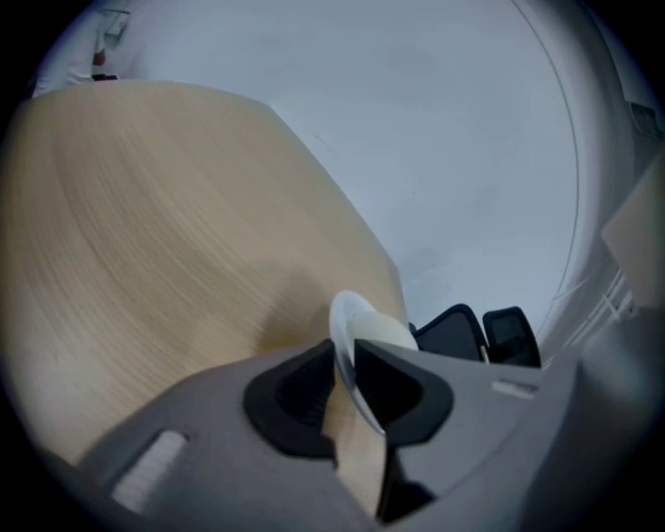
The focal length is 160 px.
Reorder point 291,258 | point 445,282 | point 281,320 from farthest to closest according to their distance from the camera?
1. point 445,282
2. point 291,258
3. point 281,320

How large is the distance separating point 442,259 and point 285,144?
83.2 cm

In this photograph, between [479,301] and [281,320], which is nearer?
[281,320]

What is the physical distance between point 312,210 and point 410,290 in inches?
30.94

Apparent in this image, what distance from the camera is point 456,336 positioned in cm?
55.2

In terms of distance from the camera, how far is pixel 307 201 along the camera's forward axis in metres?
0.324

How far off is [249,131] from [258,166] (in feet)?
0.423

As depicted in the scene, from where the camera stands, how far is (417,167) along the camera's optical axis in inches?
19.81

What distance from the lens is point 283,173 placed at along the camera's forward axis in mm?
293

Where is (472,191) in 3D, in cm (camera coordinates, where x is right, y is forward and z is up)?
(57.8, 50.4, 31.0)

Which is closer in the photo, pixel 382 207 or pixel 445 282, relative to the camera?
pixel 382 207

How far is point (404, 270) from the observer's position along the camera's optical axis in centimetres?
79.4

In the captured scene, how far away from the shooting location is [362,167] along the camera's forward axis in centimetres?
53.5

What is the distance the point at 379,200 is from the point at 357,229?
0.188m

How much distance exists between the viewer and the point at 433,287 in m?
0.836

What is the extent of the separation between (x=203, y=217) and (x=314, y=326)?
0.182 metres

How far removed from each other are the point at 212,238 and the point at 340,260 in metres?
0.240

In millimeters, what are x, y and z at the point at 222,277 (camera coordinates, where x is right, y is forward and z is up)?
(-105, 128, -12)

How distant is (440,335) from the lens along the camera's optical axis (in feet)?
2.055

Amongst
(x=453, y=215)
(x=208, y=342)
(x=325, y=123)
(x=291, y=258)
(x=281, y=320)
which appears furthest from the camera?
(x=453, y=215)

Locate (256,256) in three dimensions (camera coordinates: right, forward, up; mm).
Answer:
(-91, 169, 10)

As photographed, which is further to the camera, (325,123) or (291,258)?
(325,123)

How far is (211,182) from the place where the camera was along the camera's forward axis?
5.89 inches
